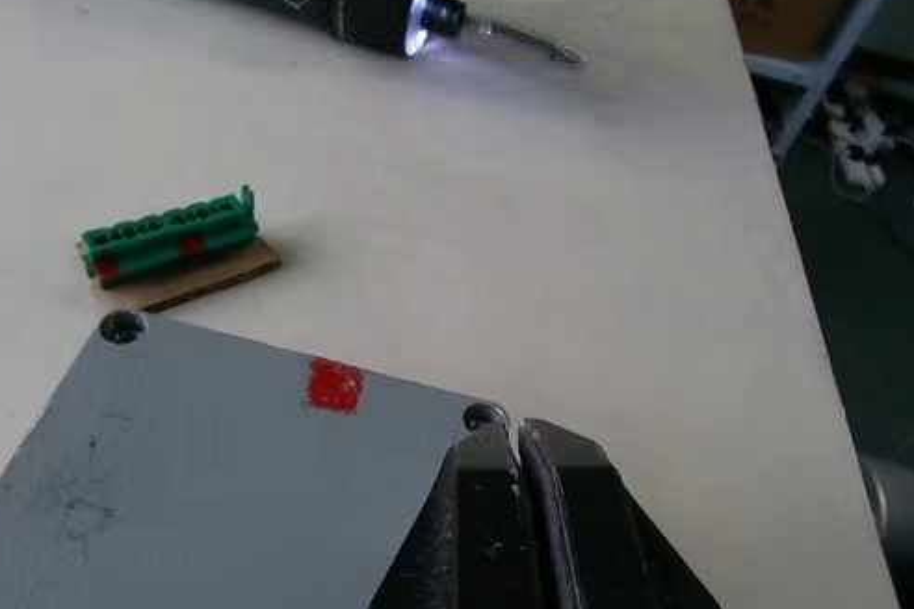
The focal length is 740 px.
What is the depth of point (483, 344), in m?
0.218
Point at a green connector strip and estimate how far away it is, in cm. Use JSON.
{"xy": [125, 249], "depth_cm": 19.3}
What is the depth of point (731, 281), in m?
0.255
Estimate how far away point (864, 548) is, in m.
0.202
